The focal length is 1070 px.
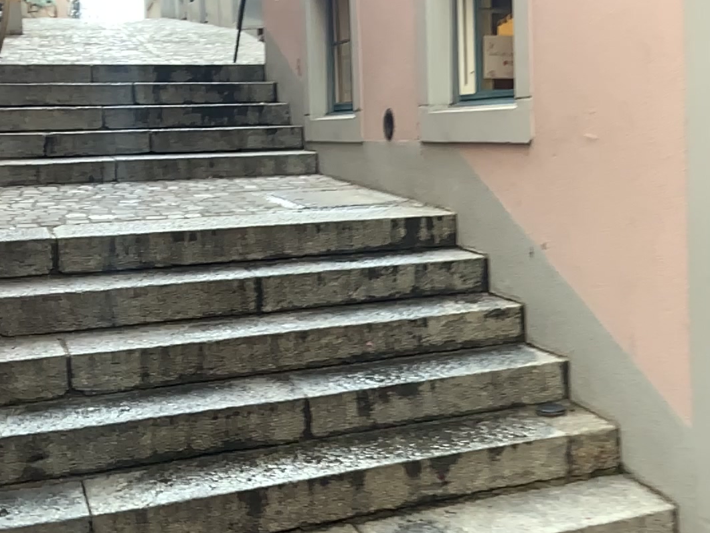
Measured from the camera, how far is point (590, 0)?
367 centimetres

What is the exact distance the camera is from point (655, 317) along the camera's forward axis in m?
3.41

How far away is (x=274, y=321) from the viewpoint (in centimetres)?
418

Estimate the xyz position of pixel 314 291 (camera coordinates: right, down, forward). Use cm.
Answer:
(-17, 10, 450)

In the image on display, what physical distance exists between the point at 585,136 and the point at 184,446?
1.74m

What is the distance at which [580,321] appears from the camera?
12.9ft

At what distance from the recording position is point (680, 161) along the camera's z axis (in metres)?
3.20

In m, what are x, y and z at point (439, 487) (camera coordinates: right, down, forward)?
(0.28, 0.71, 3.51)

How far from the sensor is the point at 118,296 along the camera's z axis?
4232 millimetres

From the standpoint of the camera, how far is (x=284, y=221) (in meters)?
4.79

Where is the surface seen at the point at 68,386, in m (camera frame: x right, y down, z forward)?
(-0.97, 0.41, 3.77)

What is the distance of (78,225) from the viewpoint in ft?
14.9

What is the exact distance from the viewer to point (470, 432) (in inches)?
143
